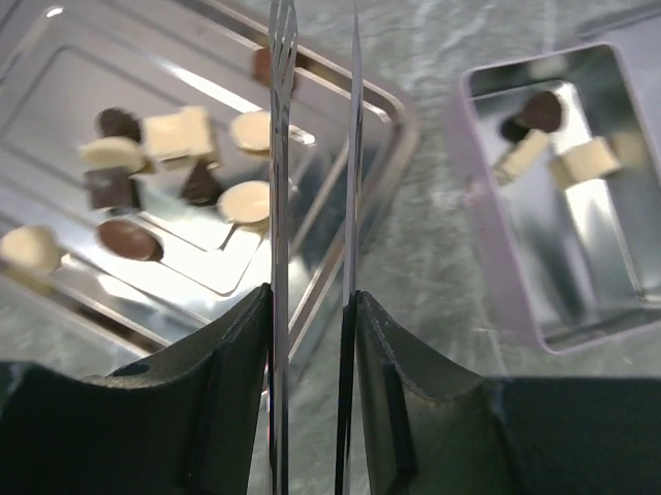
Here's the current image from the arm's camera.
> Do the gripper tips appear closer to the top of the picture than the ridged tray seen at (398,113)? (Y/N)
N
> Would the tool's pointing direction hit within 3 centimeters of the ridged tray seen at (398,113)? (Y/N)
N
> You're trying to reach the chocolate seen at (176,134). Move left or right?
Left
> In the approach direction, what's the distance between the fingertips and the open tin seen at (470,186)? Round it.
13 centimeters
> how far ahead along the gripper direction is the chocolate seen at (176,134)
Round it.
15 centimeters
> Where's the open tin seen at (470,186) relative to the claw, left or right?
Right
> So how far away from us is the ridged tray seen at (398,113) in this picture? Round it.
30 centimeters
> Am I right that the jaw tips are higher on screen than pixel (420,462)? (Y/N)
Y
